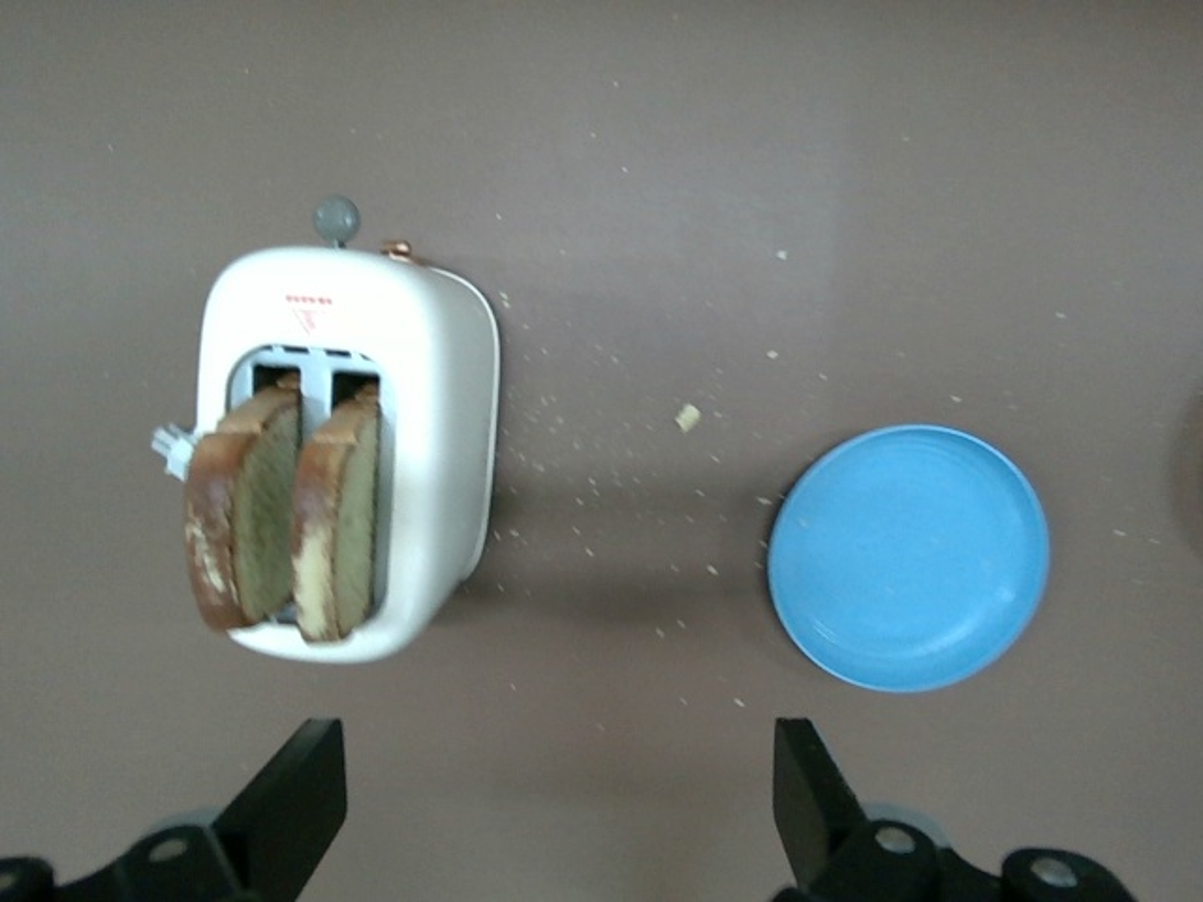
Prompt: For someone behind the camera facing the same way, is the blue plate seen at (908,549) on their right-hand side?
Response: yes

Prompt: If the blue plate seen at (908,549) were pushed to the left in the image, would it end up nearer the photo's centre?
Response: yes

